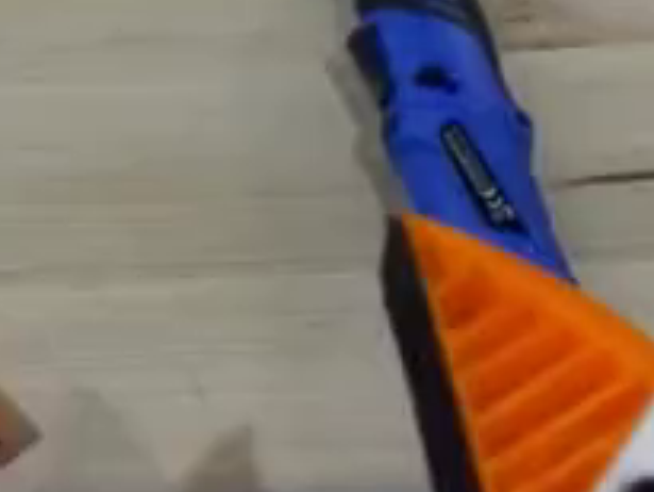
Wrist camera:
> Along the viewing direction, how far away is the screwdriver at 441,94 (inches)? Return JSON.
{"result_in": 17.8}
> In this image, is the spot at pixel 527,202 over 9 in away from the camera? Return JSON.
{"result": true}
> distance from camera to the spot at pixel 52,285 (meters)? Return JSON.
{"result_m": 0.463}
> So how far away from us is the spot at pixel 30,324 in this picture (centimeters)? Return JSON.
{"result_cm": 45.7}
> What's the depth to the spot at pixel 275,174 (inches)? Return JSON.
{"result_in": 18.9}
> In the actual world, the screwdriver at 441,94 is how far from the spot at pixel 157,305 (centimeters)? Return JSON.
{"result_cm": 13.7}
